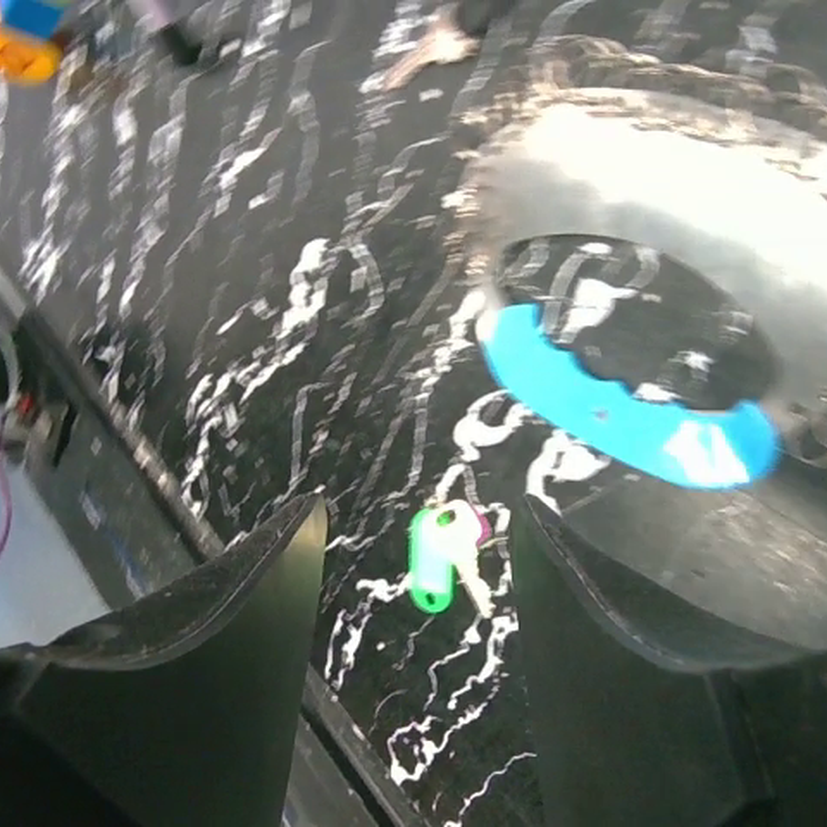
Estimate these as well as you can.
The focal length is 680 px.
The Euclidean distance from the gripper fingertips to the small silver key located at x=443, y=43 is 22.8 cm.
